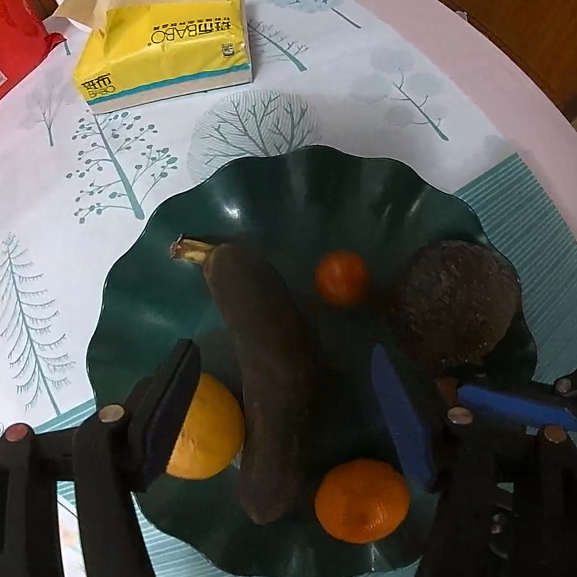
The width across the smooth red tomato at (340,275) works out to 2.7 cm.
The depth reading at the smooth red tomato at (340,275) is 16.6 cm.
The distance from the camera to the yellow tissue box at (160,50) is 19.4 cm.
